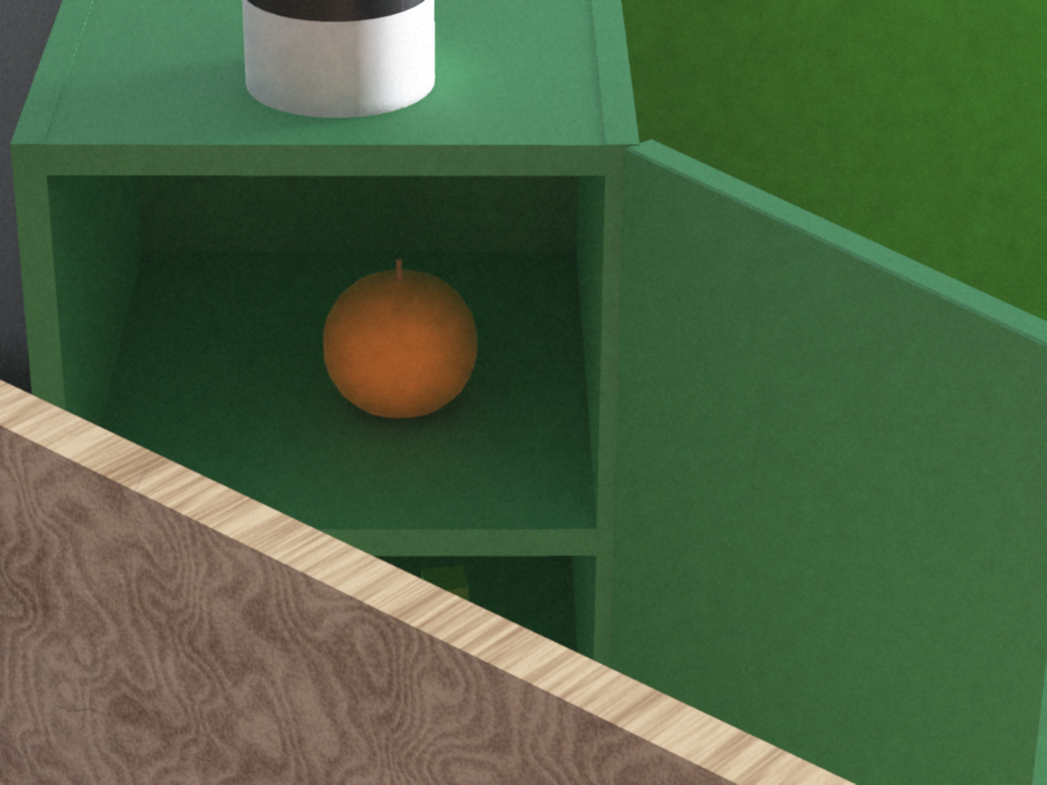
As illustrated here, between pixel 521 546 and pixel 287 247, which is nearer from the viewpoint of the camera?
pixel 521 546

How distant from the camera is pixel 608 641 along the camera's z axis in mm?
1188

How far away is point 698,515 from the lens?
1.112 m

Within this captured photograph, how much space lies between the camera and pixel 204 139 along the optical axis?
42.54 inches

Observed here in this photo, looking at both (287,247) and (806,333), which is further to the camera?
(287,247)

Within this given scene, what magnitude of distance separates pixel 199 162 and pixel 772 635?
28.9cm

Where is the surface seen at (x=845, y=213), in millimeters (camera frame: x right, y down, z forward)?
(228, -127, 1988)

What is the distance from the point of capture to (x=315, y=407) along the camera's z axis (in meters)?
1.251

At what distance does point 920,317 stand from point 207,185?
0.497 meters

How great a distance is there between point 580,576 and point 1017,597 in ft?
1.272

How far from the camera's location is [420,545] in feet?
3.819

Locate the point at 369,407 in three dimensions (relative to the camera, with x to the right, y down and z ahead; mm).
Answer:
(-67, 7, 1225)

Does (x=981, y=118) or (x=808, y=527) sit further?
(x=981, y=118)

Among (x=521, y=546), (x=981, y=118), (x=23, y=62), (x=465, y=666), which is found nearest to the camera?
(x=465, y=666)

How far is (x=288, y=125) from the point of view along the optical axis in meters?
1.094

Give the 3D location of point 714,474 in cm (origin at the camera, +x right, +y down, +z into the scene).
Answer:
(7.4, 3.2, 109.7)

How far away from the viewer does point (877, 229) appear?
1974 millimetres

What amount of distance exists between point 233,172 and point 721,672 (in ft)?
0.918

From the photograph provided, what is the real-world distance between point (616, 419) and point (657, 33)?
3.105ft

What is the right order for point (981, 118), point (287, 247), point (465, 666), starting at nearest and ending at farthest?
point (465, 666), point (287, 247), point (981, 118)

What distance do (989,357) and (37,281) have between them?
380mm

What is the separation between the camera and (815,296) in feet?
3.342

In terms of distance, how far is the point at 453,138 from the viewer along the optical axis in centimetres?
108.4
